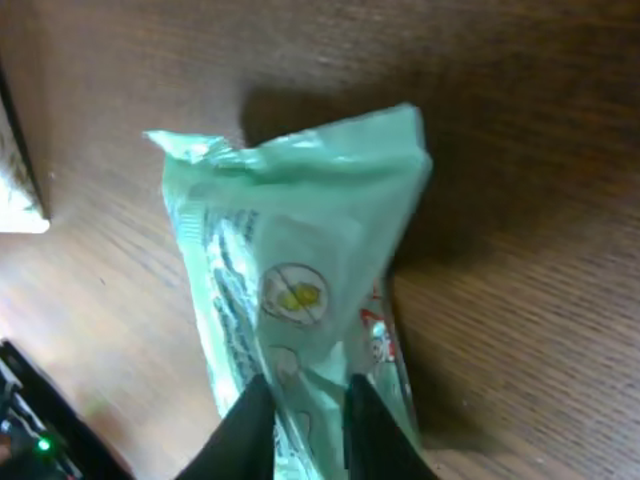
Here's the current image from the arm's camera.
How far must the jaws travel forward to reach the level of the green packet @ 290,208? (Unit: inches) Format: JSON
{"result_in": 0.5}
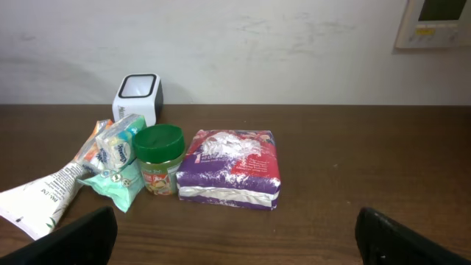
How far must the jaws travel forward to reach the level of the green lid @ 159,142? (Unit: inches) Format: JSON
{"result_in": 8.1}
